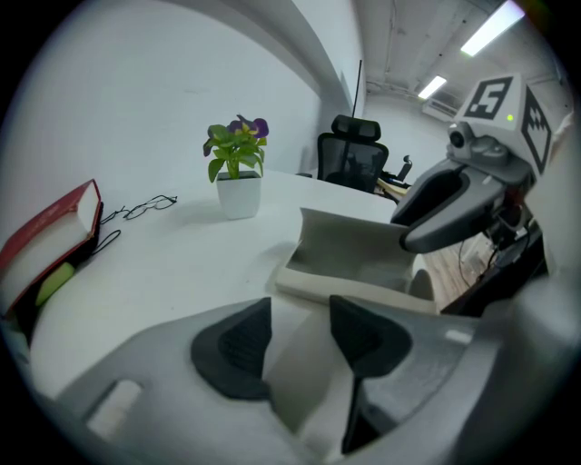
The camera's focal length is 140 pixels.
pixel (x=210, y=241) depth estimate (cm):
16.4
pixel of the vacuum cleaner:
Vacuum cleaner not visible
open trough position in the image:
(x=354, y=255)
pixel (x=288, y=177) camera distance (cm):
47.0
